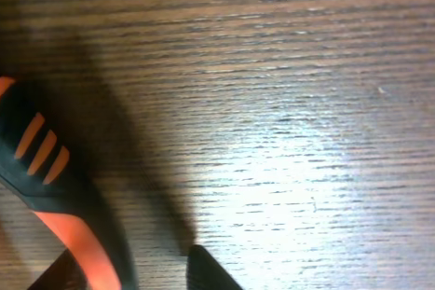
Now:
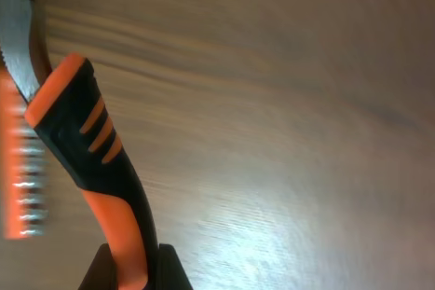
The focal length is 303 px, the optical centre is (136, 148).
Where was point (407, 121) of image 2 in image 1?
out of view
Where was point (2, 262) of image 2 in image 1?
out of view
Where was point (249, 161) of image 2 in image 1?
[249, 79]
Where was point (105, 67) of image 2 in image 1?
out of view
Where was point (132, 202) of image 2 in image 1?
on the gripper
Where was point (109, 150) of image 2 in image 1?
on the gripper
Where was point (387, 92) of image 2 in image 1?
out of view
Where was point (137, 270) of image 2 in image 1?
moved
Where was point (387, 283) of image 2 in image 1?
out of view
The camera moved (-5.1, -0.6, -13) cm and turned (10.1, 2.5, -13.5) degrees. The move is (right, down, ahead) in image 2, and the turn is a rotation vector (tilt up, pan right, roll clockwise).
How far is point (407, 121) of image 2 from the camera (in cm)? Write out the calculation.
Same point in image 1: out of view, so can't triangulate
Depth ~ 19.4 cm
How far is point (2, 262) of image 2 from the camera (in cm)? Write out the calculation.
Same point in image 1: out of view, so can't triangulate
Depth ~ 23.9 cm
